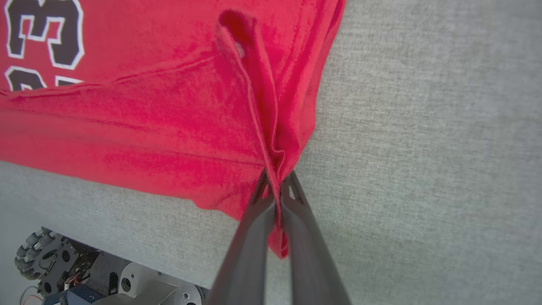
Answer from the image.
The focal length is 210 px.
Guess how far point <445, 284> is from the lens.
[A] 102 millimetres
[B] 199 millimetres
A
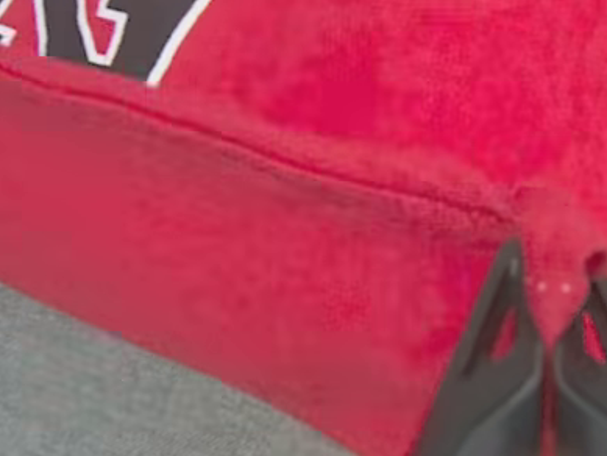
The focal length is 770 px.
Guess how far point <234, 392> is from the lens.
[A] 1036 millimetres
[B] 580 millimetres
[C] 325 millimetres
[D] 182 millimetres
D
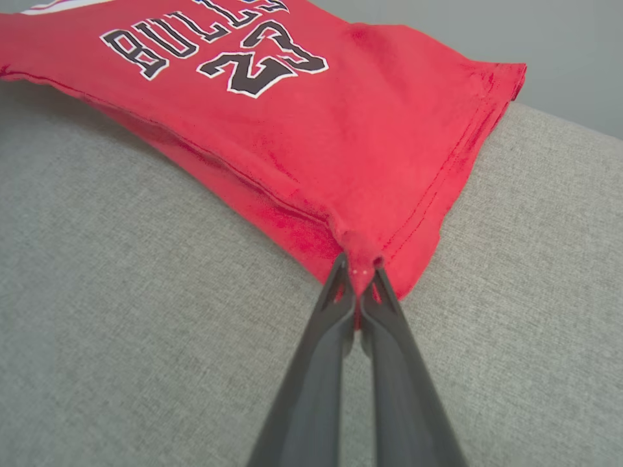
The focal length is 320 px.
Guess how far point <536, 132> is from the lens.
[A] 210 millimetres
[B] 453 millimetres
A
